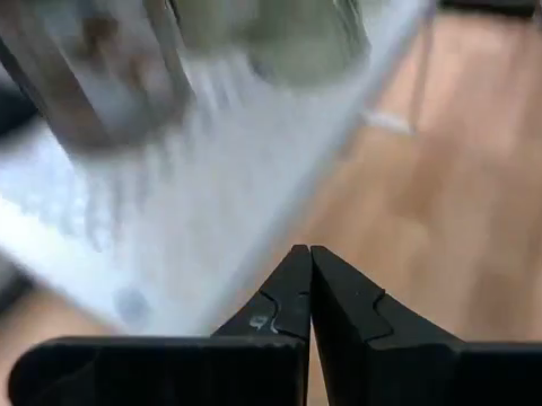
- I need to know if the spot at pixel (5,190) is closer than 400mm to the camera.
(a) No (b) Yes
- b
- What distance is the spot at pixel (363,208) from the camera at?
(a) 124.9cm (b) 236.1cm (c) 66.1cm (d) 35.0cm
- d
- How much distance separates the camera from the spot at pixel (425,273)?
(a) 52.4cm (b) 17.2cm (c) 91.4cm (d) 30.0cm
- d
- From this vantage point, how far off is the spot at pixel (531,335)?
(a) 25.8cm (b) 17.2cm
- a
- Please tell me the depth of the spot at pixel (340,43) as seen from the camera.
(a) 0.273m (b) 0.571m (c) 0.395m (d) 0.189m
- d
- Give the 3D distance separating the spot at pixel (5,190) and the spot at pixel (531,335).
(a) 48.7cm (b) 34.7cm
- b
